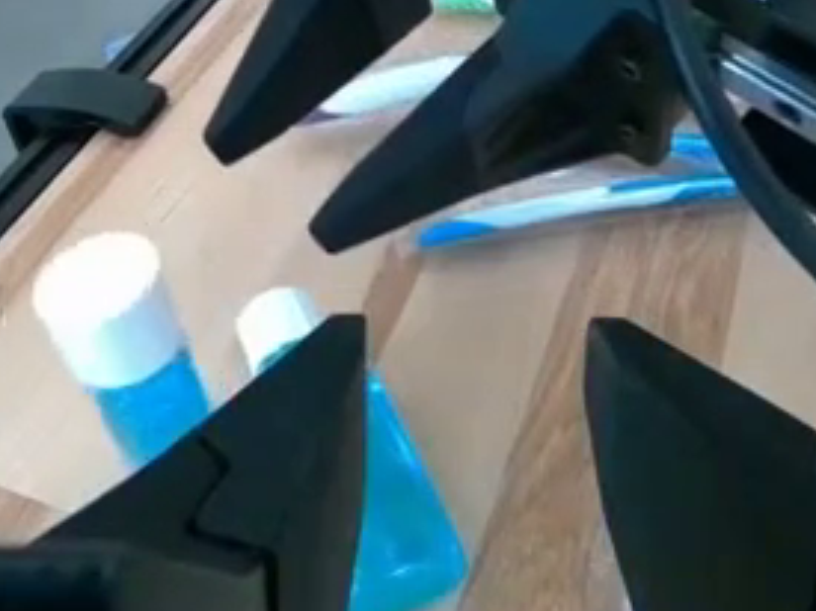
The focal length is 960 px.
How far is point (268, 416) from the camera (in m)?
0.078
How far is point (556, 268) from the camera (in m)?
0.290
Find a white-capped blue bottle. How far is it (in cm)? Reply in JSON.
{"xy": [99, 295], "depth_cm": 17.9}
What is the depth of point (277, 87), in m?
0.210
